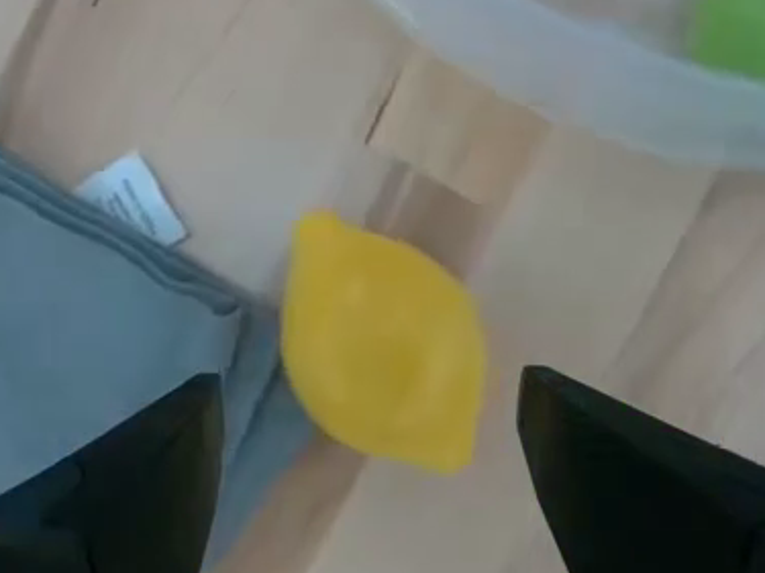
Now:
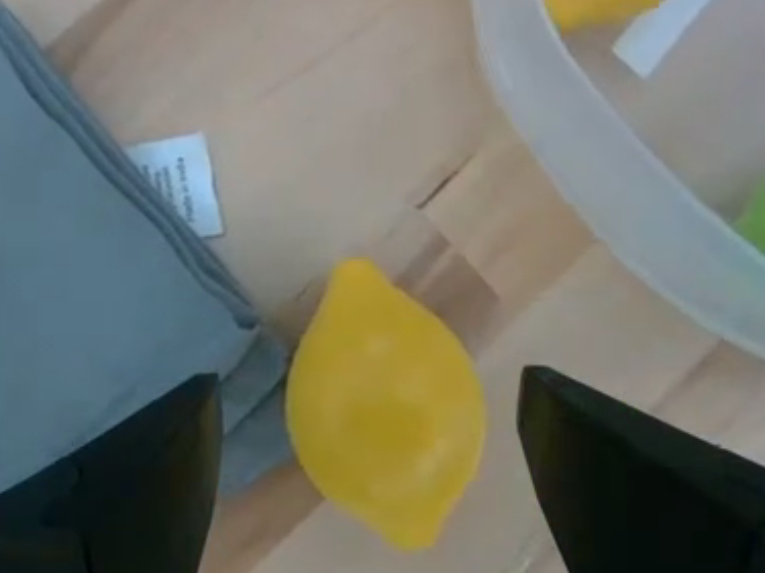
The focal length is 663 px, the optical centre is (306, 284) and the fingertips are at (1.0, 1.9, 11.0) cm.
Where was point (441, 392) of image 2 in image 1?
[431, 317]
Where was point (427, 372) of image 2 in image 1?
[412, 301]
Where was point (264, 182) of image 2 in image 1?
[209, 174]
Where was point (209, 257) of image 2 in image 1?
[178, 262]
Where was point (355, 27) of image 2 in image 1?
out of view
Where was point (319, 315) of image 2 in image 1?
[291, 279]
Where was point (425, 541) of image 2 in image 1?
[462, 458]
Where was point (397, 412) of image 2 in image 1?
[392, 348]
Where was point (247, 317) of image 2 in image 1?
[226, 304]
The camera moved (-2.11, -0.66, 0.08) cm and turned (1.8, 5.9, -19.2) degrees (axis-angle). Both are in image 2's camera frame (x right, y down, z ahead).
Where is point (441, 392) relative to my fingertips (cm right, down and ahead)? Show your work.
Same point in image 1: (431, 317)
Lens distortion: small
With the camera's turn undone = (431, 317) rotated by (-1.8, -5.9, 19.2) degrees = (342, 365)
Disparity in x = 342 − 441 = -99 px
Pixels from centre = 342 − 306 = 36 px
Depth = (focal length × move right − pixels from centre × move ahead) / disparity = (663 × (-2.11) − 36 × 0.08) / (-99) = (-1398.93 − 2.88) / (-99) = -1401.81 / (-99) = 14.2 cm
Right of the camera = (x − centre x) × depth / focal length = (441 − 306) × 14.2 / 663 = 2.9 cm
Down from the camera = (y − centre y) × depth / focal length = (392 − 284) × 14.2 / 663 = 2.3 cm
Offset = (right, down, depth) − fingertips = (2.9, 2.3, 14.2) − (1.0, 1.9, 11.0) = (1.9, 0.4, 3.2) cm
Would the fingertips close on that exact spot? no
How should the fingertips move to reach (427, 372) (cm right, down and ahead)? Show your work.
Same point in image 1: (412, 301)
Lens distortion: small
With the camera's turn undone = (412, 301) rotated by (-1.8, -5.9, 19.2) degrees = (329, 344)
Disparity in x = 329 − 427 = -98 px
Pixels from centre = 329 − 306 = 23 px
Depth = (focal length × move right − pixels from centre × move ahead) / disparity = (663 × (-2.11) − 23 × 0.08) / (-98) = (-1398.93 − 1.84) / (-98) = -1400.77 / (-98) = 14.3 cm
Right of the camera = (x − centre x) × depth / focal length = (427 − 306) × 14.3 / 663 = 2.6 cm
Down from the camera = (y − centre y) × depth / focal length = (372 − 284) × 14.3 / 663 = 1.9 cm
Offset = (right, down, depth) − fingertips = (2.6, 1.9, 14.3) − (1.0, 1.9, 11.0) = (1.6, 0.0, 3.3) cm
Would the fingertips close on that exact spot? no
